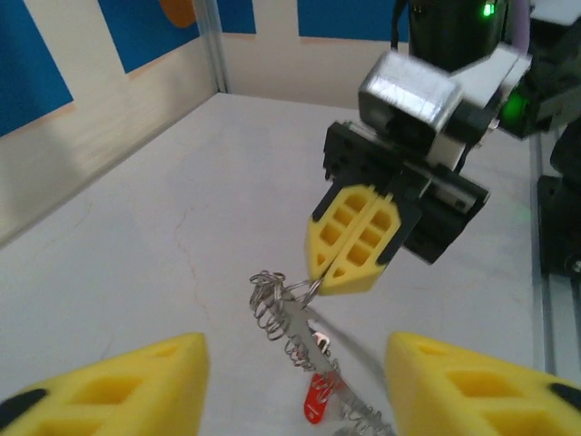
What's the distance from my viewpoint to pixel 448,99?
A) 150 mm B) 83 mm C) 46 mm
A)
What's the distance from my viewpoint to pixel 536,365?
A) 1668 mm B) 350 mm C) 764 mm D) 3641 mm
B)
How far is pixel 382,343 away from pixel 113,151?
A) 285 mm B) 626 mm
B)
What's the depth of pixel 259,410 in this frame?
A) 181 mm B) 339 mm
B)
